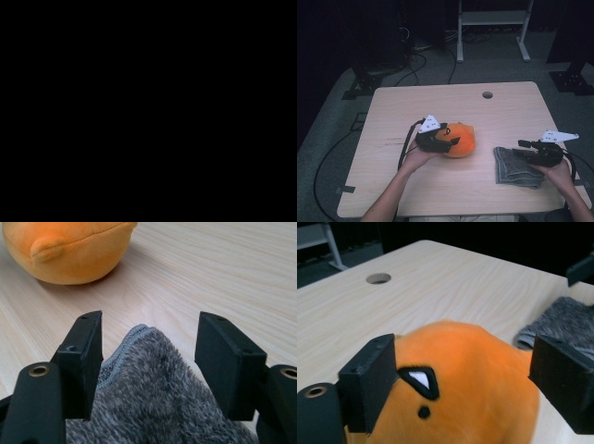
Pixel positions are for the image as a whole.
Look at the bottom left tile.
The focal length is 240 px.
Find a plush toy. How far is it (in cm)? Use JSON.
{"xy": [64, 232], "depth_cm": 20.7}
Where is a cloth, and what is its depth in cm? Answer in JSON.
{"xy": [152, 394], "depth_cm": 13.1}
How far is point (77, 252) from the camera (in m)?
0.215
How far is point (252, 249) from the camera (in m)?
0.281
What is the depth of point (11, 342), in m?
0.227
